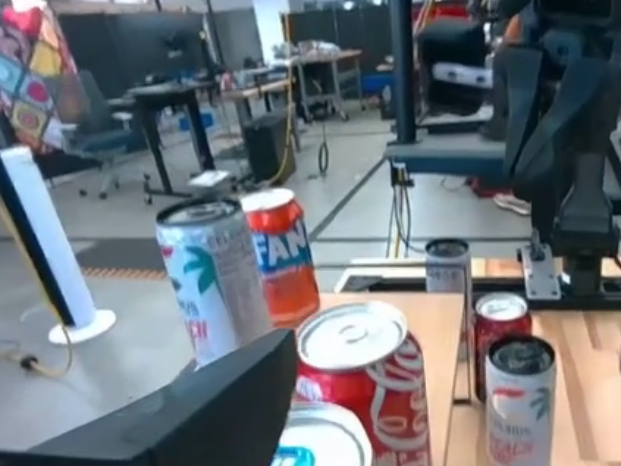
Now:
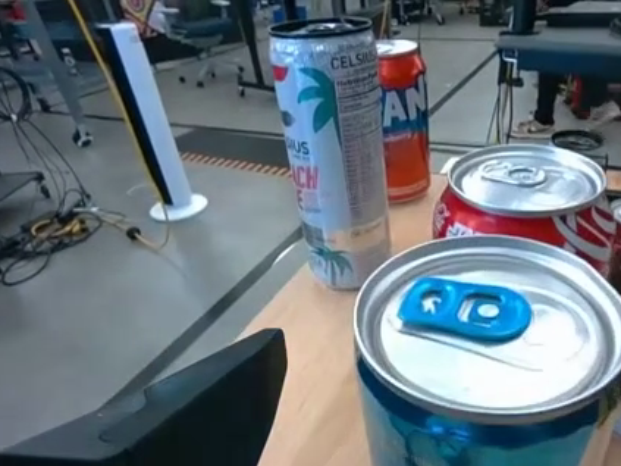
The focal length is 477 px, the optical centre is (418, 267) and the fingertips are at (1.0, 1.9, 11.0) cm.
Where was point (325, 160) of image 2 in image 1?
[211, 315]
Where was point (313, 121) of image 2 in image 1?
[198, 285]
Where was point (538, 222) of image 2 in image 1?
[355, 374]
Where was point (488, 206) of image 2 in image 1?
[320, 366]
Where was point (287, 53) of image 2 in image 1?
[170, 238]
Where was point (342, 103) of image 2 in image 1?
[221, 269]
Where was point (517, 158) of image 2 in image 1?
[349, 316]
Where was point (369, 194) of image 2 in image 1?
[254, 333]
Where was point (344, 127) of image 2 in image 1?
[224, 287]
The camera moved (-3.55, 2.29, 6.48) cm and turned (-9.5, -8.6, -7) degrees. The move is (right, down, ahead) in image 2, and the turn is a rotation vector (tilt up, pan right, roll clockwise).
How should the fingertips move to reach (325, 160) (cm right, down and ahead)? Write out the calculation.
In image 1: (211, 315)
Lens distortion: small
Without the rotation = (211, 315) rotated by (9.5, 8.6, 7) degrees = (292, 215)
Shift in y = 215 - 160 = 55 px
Pixels from centre = 215 - 267 = -52 px
Depth = (focal length × move down - pixels from centre × move ahead) / shift = (477 × 2.29 - (-52) × 6.48) / 55 = (1092.33 - (-336.96)) / 55 = 1429.29 / 55 = 26.0 cm
Right of the camera = (x - centre x) × depth / focal length = (325 - 418) × 26.0 / 477 = -5.1 cm
Down from the camera = (y - centre y) × depth / focal length = (160 - 267) × 26.0 / 477 = -5.8 cm
Offset = (right, down, depth) - fingertips = (-5.1, -5.8, 26.0) - (1.0, 1.9, 11.0) = (-6.1, -7.7, 15.0) cm
Between the fingers? no
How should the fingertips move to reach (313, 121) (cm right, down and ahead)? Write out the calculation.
In image 1: (198, 285)
Lens distortion: small
Without the rotation = (198, 285) rotated by (9.5, 8.6, 7) degrees = (282, 185)
Shift in y = 185 - 121 = 64 px
Pixels from centre = 185 - 267 = -82 px
Depth = (focal length × move down - pixels from centre × move ahead) / shift = (477 × 2.29 - (-82) × 6.48) / 64 = (1092.33 - (-531.36)) / 64 = 1623.69 / 64 = 25.4 cm
Right of the camera = (x - centre x) × depth / focal length = (313 - 418) × 25.4 / 477 = -5.6 cm
Down from the camera = (y - centre y) × depth / focal length = (121 - 267) × 25.4 / 477 = -7.8 cm
Offset = (right, down, depth) - fingertips = (-5.6, -7.8, 25.4) - (1.0, 1.9, 11.0) = (-6.6, -9.7, 14.4) cm
Between the fingers? no
